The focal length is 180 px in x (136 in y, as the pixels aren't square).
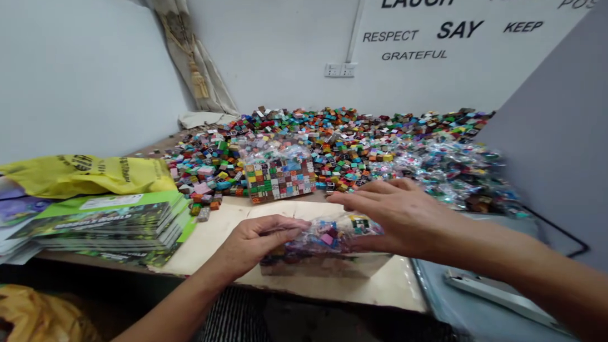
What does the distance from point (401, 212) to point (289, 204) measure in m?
0.37

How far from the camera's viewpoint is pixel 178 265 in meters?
0.33

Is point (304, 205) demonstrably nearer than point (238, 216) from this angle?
No

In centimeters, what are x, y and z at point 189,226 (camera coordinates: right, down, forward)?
(-28.4, 18.2, 41.2)

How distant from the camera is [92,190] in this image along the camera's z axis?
389 millimetres

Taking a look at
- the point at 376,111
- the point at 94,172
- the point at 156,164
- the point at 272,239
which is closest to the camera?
the point at 272,239

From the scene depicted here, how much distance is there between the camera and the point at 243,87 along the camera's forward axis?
1.11m

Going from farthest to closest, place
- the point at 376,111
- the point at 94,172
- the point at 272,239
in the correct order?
1. the point at 376,111
2. the point at 94,172
3. the point at 272,239

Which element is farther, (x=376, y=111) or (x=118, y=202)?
(x=376, y=111)

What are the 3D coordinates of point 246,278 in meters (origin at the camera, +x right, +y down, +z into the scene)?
(-0.109, 0.266, 0.326)

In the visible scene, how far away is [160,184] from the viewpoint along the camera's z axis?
451mm

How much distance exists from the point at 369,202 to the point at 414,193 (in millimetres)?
52

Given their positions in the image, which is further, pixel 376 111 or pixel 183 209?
pixel 376 111

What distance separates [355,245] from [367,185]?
94 millimetres

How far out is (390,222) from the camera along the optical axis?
0.18m

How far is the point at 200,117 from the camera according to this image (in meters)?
1.09

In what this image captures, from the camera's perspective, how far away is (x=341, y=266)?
303 mm

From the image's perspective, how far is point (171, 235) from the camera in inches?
14.57

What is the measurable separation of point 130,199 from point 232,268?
1.340 feet

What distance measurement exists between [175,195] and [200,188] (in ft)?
0.26

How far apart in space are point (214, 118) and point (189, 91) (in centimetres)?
25.6

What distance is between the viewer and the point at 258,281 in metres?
0.32

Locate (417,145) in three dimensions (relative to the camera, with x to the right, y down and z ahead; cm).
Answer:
(34.4, -10.5, 57.9)
